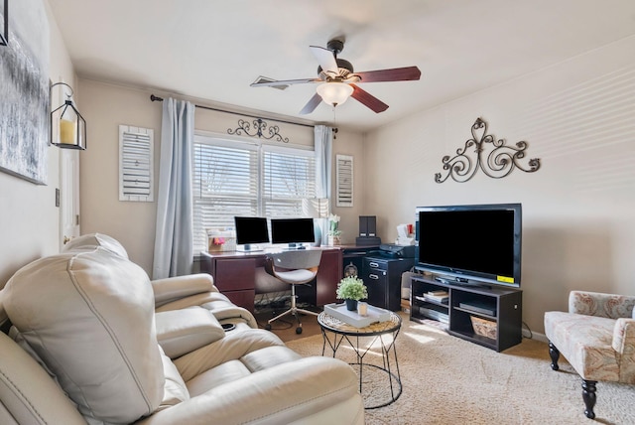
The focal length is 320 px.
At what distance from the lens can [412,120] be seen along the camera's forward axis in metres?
4.15

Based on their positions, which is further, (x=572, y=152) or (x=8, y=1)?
(x=572, y=152)

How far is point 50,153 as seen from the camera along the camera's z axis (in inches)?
75.0

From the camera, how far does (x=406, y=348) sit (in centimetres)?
278

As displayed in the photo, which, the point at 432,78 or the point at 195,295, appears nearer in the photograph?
the point at 195,295

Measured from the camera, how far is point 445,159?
373 cm

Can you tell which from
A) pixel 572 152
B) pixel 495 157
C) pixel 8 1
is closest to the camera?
pixel 8 1

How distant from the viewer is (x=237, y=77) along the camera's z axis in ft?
10.2

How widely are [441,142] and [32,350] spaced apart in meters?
3.89

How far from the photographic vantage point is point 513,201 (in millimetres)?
3127

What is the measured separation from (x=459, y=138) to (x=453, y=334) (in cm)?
209

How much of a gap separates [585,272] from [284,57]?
3.10m

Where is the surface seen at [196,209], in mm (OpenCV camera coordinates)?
(-1418, -41, 3748)

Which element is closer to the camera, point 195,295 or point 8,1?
point 8,1

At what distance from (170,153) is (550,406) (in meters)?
3.76

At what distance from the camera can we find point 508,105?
3146 millimetres

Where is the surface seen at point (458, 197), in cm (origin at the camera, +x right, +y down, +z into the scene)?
(160, -17, 361)

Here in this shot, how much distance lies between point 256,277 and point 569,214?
10.9ft

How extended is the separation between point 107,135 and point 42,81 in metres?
1.88

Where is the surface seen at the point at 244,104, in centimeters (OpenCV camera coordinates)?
(-88, -130, 384)

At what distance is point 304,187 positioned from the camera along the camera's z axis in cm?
450

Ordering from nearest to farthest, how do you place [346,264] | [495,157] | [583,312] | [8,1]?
[8,1] → [583,312] → [495,157] → [346,264]

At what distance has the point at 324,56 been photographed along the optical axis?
205 centimetres
